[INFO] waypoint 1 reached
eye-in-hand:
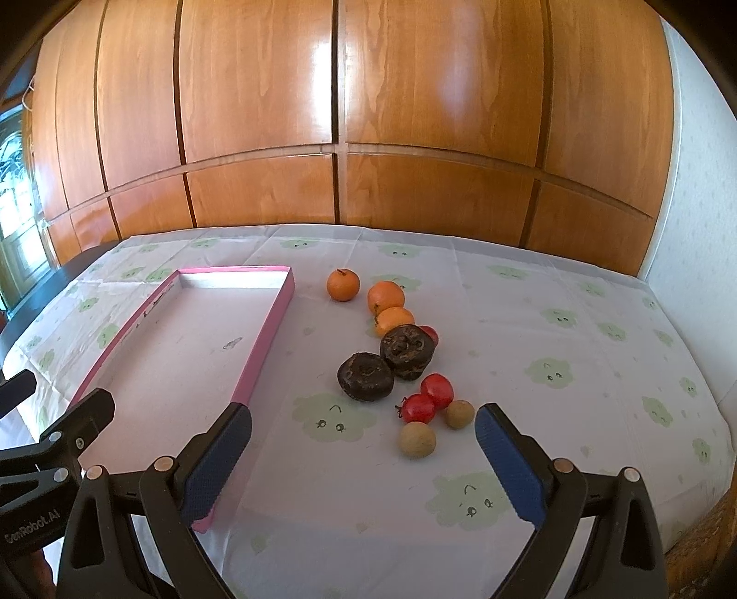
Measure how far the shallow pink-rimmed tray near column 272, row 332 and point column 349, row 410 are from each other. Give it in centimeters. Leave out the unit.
12.0
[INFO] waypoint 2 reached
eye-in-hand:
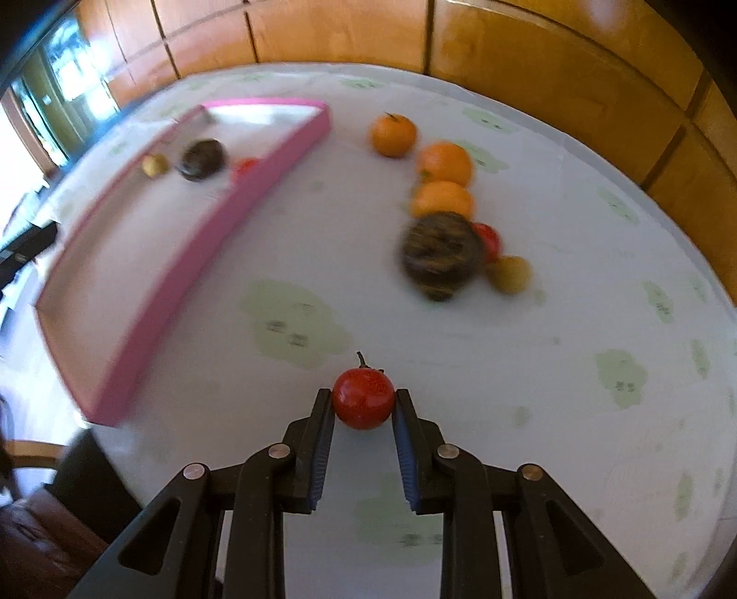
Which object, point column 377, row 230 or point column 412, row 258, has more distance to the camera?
point column 377, row 230
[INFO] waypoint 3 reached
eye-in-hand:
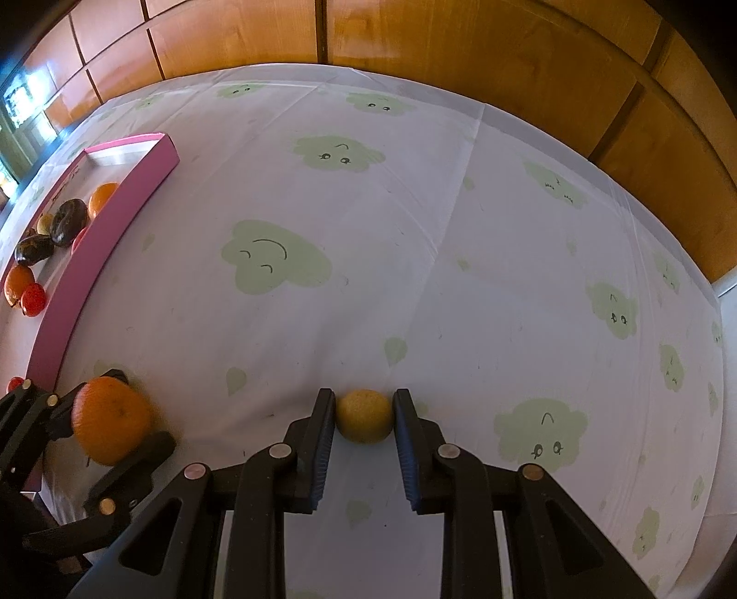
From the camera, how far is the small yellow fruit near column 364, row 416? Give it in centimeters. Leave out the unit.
11.0
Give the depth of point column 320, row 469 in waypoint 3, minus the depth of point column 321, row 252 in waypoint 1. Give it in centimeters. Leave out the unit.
-36.6
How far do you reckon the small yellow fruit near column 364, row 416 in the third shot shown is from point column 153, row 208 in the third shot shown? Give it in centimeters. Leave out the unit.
20.6
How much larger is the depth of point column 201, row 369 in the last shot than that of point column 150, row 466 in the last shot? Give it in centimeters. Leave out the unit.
3.5
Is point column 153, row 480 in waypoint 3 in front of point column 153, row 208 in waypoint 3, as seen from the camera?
yep
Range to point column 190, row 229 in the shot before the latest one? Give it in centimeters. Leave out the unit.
17.3
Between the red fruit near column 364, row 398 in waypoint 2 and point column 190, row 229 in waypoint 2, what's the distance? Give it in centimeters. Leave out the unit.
17.4
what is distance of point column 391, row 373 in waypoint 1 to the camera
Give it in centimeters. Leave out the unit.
23.6
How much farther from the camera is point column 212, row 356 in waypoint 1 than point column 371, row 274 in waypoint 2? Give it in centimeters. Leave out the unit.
9.8
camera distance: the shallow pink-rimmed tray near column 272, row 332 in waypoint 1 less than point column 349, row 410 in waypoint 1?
nope
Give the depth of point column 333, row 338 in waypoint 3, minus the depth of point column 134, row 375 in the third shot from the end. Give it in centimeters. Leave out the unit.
-9.6
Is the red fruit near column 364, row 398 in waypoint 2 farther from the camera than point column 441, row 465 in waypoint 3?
yep
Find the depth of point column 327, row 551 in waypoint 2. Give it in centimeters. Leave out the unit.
10.4
